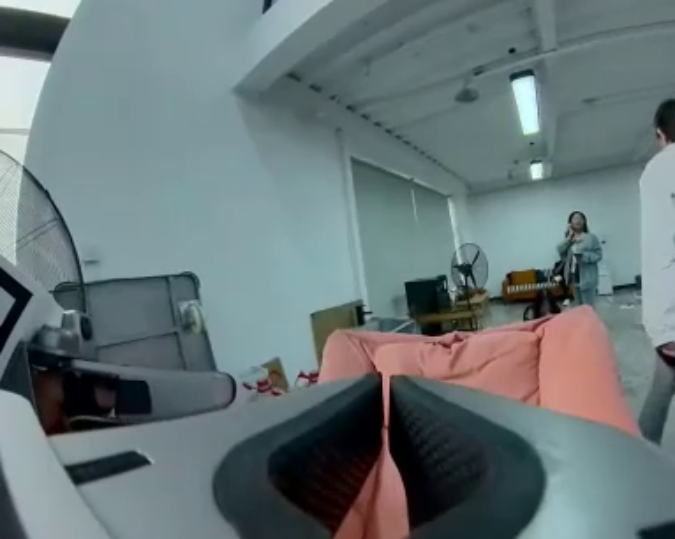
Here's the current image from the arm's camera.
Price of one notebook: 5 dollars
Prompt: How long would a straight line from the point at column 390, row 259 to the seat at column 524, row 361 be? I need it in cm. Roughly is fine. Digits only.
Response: 316

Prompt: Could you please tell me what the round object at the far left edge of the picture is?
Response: It is a fan with a wire cage.

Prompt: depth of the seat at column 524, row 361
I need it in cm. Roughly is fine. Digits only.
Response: 48

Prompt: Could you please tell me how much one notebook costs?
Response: 5 dollars

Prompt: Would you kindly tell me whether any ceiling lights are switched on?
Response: Yes, they are on.

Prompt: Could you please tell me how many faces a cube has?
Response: A cube has six faces.

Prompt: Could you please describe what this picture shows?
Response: A gripper's two dark-padded jaws are in front of a pinkish-orange padded item in a large white-walled room, with two people, fans and assorted items around.

